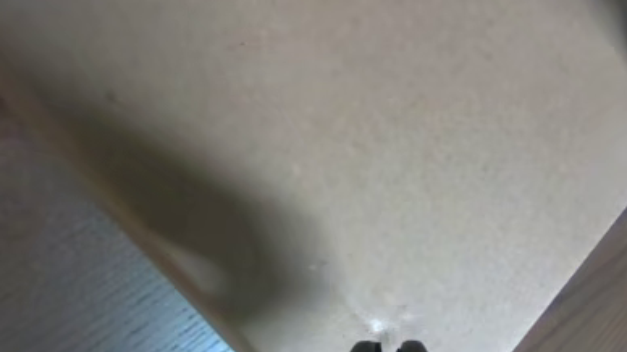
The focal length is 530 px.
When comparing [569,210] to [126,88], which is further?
[569,210]

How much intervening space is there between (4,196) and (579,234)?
0.189m

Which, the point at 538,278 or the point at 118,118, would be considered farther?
the point at 538,278

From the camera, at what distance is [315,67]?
12.2 cm

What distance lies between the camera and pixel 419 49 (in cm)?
13.0

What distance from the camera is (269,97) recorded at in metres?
0.118

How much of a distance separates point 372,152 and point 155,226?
50 mm

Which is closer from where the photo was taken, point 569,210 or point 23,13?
point 23,13

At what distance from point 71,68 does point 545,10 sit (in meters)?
0.120

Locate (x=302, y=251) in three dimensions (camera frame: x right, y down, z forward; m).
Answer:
(-0.002, 0.016, 0.116)

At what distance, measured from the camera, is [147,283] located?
214 millimetres

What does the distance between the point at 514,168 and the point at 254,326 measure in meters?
0.077

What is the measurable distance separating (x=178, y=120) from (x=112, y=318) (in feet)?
0.418

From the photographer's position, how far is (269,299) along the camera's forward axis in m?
0.113

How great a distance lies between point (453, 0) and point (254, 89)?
2.30 inches

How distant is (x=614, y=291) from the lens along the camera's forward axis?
12.88 inches

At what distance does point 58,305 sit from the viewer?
0.203 metres

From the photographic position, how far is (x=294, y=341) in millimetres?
114

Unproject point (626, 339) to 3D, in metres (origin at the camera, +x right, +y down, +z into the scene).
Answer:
(0.216, 0.114, 0.334)

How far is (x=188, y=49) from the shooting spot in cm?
11.4

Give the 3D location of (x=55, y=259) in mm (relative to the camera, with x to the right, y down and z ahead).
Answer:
(-92, 30, 202)
